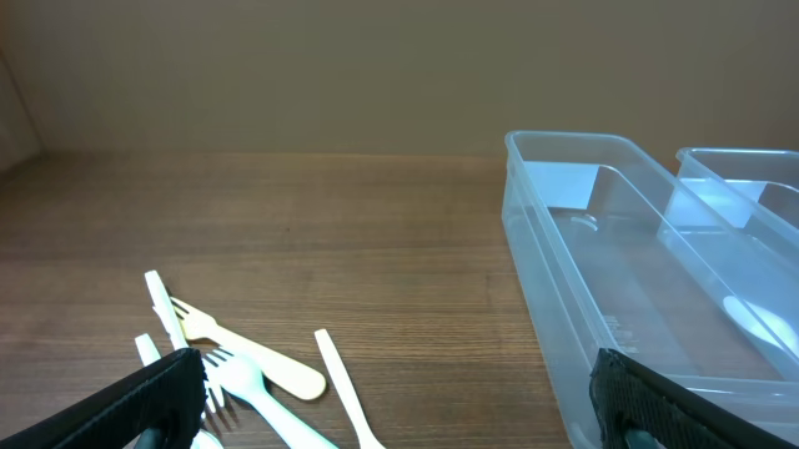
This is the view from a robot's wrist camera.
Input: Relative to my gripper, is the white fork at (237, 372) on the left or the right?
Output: left
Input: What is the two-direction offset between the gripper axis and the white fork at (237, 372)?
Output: Left: 10.8 centimetres / down: 13.4 centimetres
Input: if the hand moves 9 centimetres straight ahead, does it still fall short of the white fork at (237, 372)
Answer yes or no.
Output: Yes
